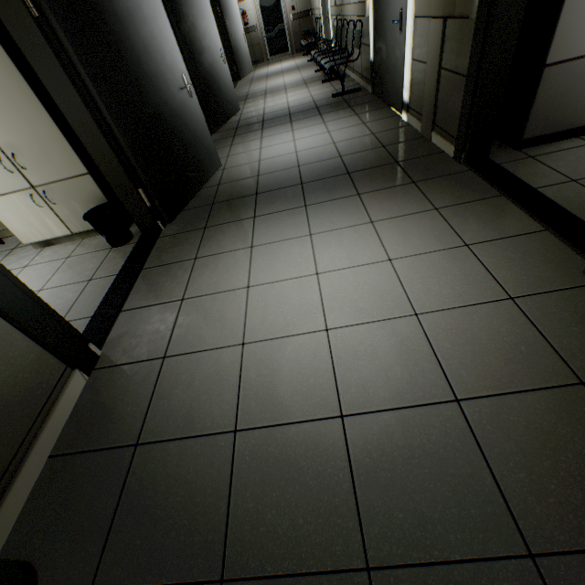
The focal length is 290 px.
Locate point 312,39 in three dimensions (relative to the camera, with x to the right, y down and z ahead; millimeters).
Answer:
(652, -8384, 9703)

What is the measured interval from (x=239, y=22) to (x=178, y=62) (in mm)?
9127

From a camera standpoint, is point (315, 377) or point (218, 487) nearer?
point (218, 487)

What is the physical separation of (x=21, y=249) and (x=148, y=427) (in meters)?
3.38

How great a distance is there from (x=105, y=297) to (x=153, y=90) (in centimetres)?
202

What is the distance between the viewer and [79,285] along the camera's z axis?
8.50 ft

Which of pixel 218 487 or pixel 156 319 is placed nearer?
pixel 218 487

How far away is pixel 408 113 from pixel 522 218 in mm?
2463

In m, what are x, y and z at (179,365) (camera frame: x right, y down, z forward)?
(-0.66, 0.43, 1.72)

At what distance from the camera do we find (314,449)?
1.24 metres

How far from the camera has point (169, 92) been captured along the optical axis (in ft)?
9.84

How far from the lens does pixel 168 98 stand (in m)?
2.99

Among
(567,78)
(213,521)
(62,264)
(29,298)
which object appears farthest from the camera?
(62,264)

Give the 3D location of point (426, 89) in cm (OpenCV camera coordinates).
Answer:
(141, -215, 309)

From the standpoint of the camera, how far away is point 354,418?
130 centimetres

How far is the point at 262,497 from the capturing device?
116cm

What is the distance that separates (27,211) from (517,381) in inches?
167

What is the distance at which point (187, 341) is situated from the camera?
1840mm

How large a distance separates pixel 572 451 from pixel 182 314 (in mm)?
2070

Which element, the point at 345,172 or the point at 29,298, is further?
the point at 345,172

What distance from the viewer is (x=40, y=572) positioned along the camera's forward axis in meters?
1.13

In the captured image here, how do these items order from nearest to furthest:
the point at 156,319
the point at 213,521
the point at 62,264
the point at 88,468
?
the point at 213,521, the point at 88,468, the point at 156,319, the point at 62,264

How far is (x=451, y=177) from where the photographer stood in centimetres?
259
